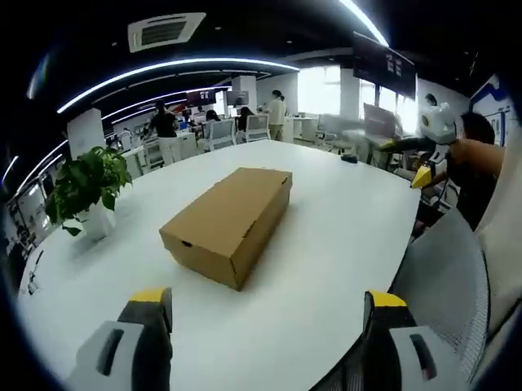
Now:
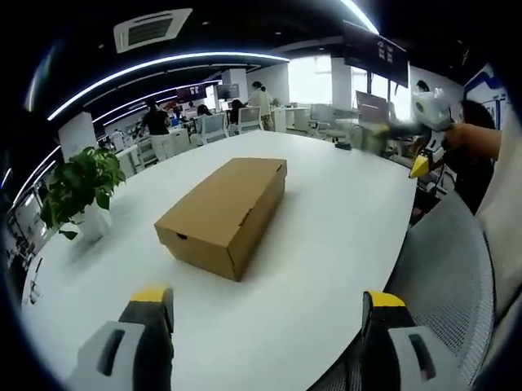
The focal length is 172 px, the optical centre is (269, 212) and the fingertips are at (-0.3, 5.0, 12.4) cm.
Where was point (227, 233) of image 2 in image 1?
[231, 244]
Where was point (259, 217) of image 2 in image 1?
[263, 229]
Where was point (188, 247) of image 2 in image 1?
[191, 253]
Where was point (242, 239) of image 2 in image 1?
[245, 251]
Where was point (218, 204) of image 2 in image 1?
[223, 214]
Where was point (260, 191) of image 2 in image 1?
[265, 204]
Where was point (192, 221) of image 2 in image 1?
[198, 229]
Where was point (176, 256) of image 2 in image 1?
[179, 261]
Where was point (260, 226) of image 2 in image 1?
[263, 237]
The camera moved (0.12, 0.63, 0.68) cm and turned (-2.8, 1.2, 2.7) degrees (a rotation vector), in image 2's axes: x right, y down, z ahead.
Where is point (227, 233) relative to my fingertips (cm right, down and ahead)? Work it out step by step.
Same point in image 1: (231, 244)
Lens distortion: small
With the camera's turn undone = (231, 244) rotated by (2.8, -1.2, -2.7) degrees = (229, 237)
Parallax in y = 237 − 233 = 4 px, too small to triangulate
Estimated depth ≈ 22.1 cm
Right of the camera = (x − centre x) × depth ÷ focal length = (227 − 269) × 22.1 ÷ 172 = -5.4 cm
Down from the camera = (y − centre y) × depth ÷ focal length = (233 − 212) × 22.1 ÷ 172 = 2.7 cm
From the fingertips = (right, down, depth) − fingertips = (-5.4, 2.7, 22.1) − (-0.3, 5.0, 12.4) = (-5.1, -2.3, 9.7) cm
Would closing now pinch that exact spot? no
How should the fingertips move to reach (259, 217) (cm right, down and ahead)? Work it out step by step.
Same point in image 1: (263, 229)
Lens distortion: small
With the camera's turn undone = (263, 229) rotated by (2.8, -1.2, -2.7) degrees = (260, 221)
Parallax in y = 221 − 217 = 4 px, too small to triangulate
Estimated depth ≈ 30.6 cm
Right of the camera = (x − centre x) × depth ÷ focal length = (259 − 269) × 30.6 ÷ 172 = -1.8 cm
Down from the camera = (y − centre y) × depth ÷ focal length = (217 − 212) × 30.6 ÷ 172 = 0.9 cm
From the fingertips = (right, down, depth) − fingertips = (-1.8, 0.9, 30.6) − (-0.3, 5.0, 12.4) = (-1.5, -4.1, 18.2) cm
Would closing now pinch that exact spot? no
